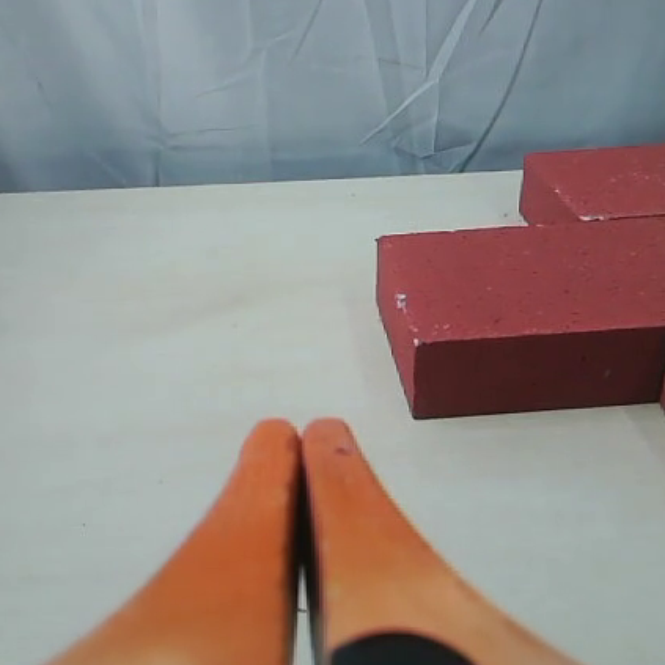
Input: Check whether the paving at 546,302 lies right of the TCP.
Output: yes
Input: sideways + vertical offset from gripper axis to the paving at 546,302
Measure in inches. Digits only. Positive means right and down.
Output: (5.2, 3.4)
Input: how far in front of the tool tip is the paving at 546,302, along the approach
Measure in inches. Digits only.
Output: 10.9
